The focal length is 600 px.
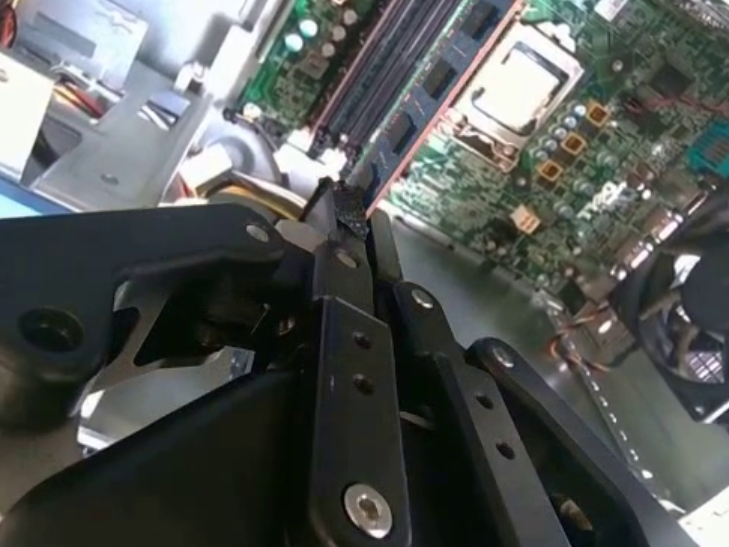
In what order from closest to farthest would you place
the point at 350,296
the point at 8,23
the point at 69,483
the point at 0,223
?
1. the point at 69,483
2. the point at 0,223
3. the point at 350,296
4. the point at 8,23

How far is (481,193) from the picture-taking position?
0.343m

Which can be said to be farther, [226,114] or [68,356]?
[226,114]

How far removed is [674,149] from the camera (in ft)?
1.103

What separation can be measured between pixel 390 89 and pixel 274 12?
7.0 centimetres

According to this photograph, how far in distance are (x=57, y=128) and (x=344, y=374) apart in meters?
0.175

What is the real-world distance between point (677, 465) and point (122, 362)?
0.865 feet

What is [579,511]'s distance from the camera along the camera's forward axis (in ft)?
0.308

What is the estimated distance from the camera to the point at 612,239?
0.365 metres

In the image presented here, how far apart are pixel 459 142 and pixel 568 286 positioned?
11.9cm

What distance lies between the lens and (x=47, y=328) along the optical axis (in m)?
0.070

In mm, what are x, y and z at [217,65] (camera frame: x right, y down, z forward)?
(-76, -107, 298)

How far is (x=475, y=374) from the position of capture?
10.0cm

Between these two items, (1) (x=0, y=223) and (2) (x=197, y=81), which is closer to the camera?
(1) (x=0, y=223)

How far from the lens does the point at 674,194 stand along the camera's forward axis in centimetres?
34.8

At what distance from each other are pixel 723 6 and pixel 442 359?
219 mm

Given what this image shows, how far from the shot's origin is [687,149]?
337 mm

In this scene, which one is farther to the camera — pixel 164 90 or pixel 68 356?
pixel 164 90

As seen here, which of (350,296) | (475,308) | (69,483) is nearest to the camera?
(69,483)

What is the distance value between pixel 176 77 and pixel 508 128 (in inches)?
6.87

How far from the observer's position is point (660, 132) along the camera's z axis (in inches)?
13.01

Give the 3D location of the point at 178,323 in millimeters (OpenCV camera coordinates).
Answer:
(-33, 9, 104)

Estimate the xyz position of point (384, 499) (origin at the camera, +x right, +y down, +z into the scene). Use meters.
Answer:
(0.002, 0.025, 0.066)
